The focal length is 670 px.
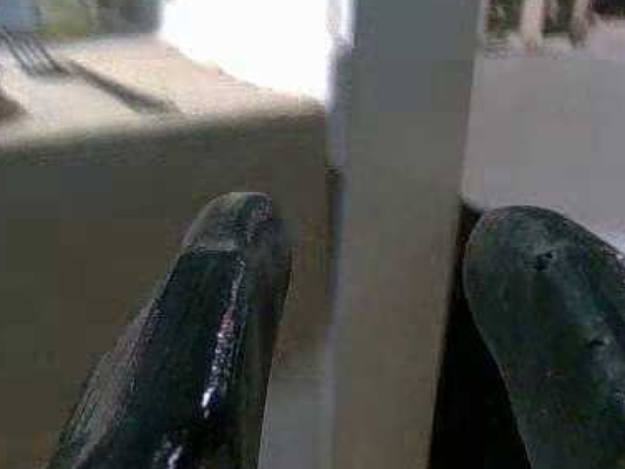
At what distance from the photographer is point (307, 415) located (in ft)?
1.558

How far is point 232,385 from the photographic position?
2.49 inches

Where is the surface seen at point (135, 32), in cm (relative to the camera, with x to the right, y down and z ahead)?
(-16.6, -18.9, 61.1)

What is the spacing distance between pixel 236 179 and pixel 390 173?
4.20 inches

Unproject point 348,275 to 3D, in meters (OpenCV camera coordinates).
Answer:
(0.023, 0.026, 0.430)

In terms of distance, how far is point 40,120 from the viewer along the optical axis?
32.4 cm

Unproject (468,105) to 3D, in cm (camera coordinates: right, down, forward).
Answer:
(10.0, -8.3, 42.2)

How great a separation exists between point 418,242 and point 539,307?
1.233 ft

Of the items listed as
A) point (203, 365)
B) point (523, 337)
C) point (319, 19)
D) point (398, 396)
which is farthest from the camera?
point (398, 396)

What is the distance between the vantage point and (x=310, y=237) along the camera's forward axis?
1.301ft

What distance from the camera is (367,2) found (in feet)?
1.170

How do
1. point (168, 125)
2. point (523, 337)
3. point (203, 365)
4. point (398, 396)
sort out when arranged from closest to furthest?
point (203, 365) < point (523, 337) < point (168, 125) < point (398, 396)

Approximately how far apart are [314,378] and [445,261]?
0.401ft

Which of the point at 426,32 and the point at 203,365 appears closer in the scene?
the point at 203,365

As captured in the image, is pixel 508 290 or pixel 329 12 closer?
pixel 508 290

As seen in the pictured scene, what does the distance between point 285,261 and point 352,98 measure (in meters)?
0.288

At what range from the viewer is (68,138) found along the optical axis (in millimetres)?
307

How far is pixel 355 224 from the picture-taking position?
0.416 meters

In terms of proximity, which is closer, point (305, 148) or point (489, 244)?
point (489, 244)

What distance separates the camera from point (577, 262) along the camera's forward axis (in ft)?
0.247

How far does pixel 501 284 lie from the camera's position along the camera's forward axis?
91mm

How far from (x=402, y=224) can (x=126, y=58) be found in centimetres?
22.8

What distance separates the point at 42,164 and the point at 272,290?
0.251 m
